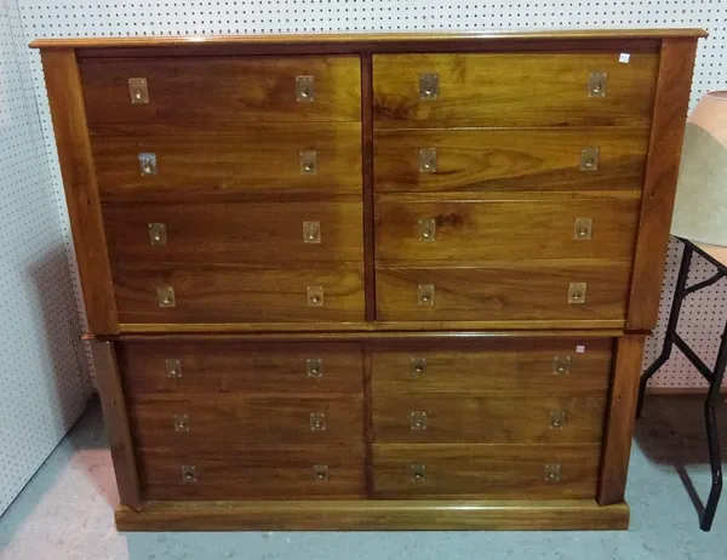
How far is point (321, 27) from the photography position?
6.79 ft

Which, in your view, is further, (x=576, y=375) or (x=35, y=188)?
(x=35, y=188)

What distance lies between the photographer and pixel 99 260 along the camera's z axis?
1.70 m

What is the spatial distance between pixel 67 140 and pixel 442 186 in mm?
883

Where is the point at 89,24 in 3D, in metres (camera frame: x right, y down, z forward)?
(-0.84, -0.78, 2.10)

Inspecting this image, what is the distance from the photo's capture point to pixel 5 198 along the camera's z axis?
6.58 ft

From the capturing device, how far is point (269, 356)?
182 centimetres

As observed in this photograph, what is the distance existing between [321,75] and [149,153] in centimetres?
44

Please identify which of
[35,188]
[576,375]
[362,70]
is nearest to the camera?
[362,70]

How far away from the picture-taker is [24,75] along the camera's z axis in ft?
6.95

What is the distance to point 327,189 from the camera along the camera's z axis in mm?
1630

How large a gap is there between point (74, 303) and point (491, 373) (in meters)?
1.51

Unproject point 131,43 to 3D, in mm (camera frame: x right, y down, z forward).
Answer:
(-508, -519, 1503)

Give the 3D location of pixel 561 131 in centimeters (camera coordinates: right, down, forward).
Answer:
(46, -34, 158)

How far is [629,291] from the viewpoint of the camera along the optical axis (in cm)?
170

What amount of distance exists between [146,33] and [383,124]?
98 centimetres

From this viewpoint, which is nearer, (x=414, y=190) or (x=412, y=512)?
(x=414, y=190)

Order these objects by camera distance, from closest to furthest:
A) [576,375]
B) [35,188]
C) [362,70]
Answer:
[362,70] → [576,375] → [35,188]

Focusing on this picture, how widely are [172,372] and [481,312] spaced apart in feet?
2.74

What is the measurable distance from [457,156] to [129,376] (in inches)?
41.1

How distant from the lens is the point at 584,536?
6.34ft

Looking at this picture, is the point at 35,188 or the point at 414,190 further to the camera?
the point at 35,188

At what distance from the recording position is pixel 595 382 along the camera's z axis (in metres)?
1.82
